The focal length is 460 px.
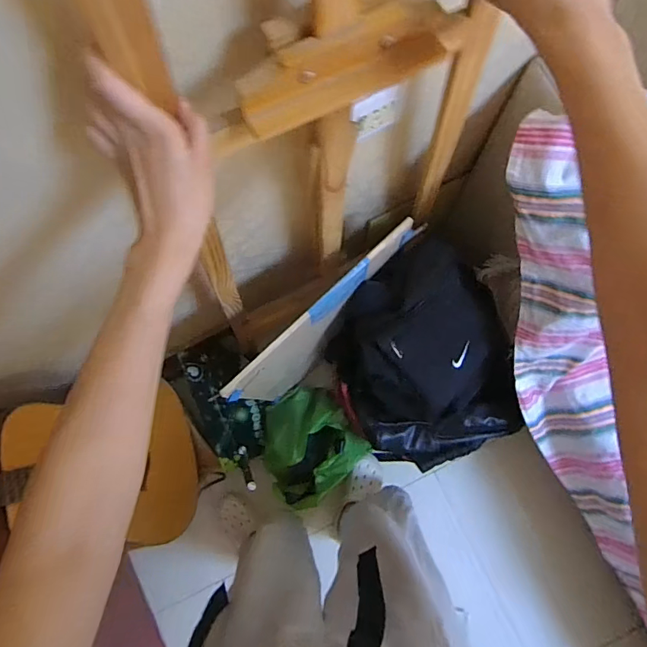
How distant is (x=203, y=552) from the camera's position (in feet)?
4.027

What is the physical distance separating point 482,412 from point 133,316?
0.990 m

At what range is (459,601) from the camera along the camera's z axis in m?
1.314

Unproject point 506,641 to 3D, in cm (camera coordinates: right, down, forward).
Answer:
(48.8, 85.0, 123.3)

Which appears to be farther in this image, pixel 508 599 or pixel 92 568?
pixel 508 599

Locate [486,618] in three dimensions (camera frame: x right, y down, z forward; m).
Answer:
(0.449, 0.812, 1.271)

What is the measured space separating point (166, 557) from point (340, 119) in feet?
3.840

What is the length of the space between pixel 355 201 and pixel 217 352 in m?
0.660

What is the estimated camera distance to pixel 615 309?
263 millimetres

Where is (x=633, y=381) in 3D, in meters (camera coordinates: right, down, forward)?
(0.166, 0.031, 0.248)

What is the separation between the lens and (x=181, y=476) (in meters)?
1.250

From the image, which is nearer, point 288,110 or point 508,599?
point 288,110

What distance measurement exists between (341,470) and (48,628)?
102.0 centimetres

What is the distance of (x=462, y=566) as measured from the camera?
52.17 inches

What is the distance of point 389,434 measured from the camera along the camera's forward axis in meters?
1.092

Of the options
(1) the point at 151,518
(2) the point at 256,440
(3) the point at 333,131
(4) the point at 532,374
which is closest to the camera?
(3) the point at 333,131

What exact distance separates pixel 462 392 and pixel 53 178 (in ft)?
2.775

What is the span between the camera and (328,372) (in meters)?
1.293

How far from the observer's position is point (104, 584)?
11.54 inches

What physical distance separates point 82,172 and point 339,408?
94.8 cm

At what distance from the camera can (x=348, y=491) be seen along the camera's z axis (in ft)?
4.258

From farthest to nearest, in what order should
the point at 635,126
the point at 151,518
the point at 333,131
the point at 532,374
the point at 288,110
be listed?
1. the point at 151,518
2. the point at 532,374
3. the point at 333,131
4. the point at 288,110
5. the point at 635,126

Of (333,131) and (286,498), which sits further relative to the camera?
(286,498)
